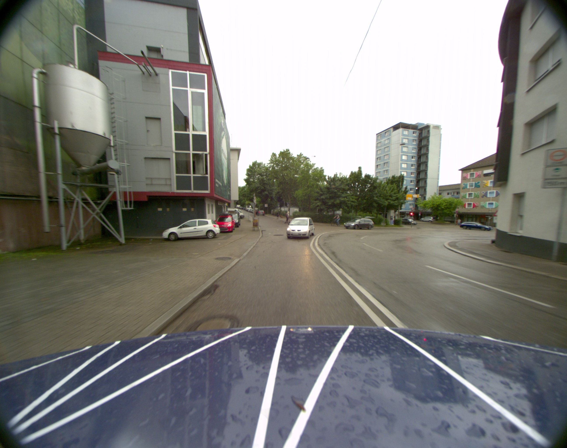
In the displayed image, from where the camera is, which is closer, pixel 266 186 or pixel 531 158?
pixel 531 158

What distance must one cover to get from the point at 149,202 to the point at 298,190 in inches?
1032

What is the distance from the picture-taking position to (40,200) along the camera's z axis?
967 centimetres

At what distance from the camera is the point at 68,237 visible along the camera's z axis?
1062 centimetres

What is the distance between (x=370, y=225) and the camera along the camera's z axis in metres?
27.3

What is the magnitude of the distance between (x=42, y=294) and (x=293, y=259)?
6775 millimetres

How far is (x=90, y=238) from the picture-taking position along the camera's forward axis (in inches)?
560

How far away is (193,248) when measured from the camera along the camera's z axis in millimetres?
11336

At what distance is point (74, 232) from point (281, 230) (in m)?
16.2

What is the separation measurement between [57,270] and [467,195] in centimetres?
7801

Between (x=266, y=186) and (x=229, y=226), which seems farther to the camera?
(x=266, y=186)

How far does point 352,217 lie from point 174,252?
3173 cm

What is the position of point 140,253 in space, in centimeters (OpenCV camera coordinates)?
(-733, 138, 1014)

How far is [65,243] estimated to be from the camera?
10284 mm

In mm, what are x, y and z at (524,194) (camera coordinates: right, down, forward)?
(11627, -1544, 9645)

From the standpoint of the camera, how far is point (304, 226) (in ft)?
50.1

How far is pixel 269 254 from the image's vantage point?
30.3 ft

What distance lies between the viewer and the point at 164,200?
16292 mm

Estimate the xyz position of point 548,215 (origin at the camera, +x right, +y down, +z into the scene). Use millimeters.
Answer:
(10313, -418, 7781)

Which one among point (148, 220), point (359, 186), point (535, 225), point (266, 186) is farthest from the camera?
point (266, 186)

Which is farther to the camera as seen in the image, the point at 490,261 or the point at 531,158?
the point at 531,158

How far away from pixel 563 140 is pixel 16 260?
71.5 feet

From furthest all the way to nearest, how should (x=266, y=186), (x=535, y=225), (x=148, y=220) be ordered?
(x=266, y=186) → (x=148, y=220) → (x=535, y=225)
